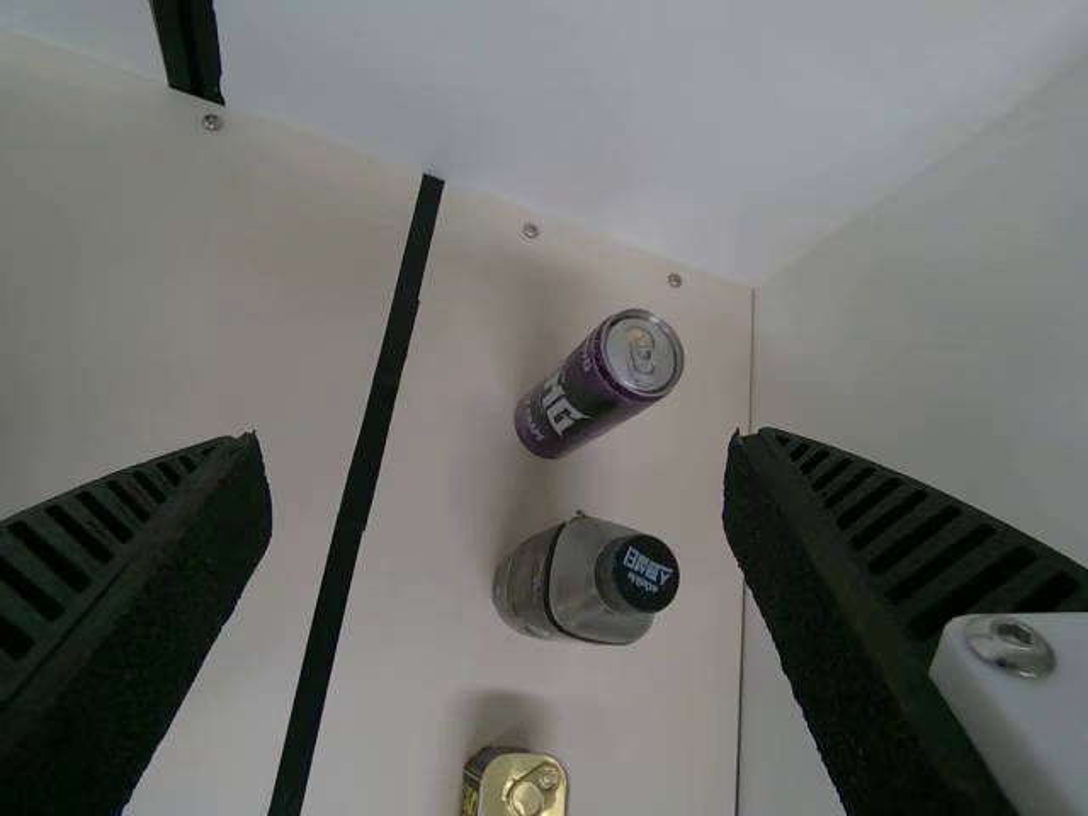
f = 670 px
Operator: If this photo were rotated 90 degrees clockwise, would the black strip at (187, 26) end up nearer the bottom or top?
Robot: top
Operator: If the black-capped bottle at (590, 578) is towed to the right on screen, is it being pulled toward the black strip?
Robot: no
